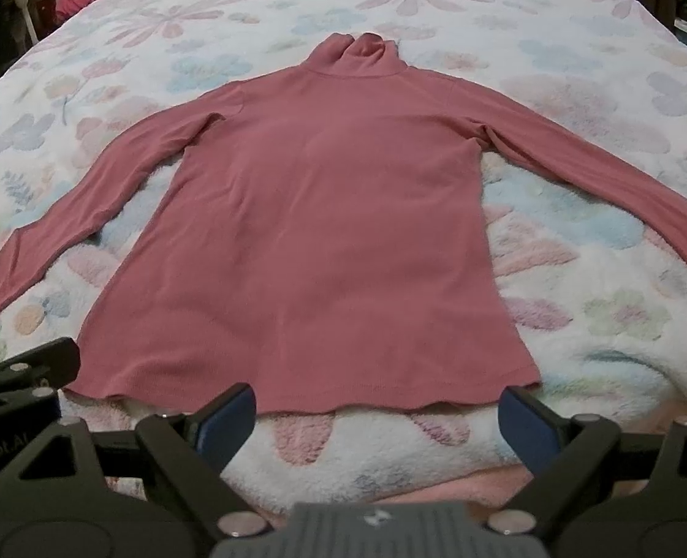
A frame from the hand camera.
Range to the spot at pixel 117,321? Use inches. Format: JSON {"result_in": 14.2}
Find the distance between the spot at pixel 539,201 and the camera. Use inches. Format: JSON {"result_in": 17.3}
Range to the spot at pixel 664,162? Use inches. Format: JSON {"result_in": 18.9}
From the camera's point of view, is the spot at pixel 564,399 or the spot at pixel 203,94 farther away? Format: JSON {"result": "spot at pixel 203,94"}
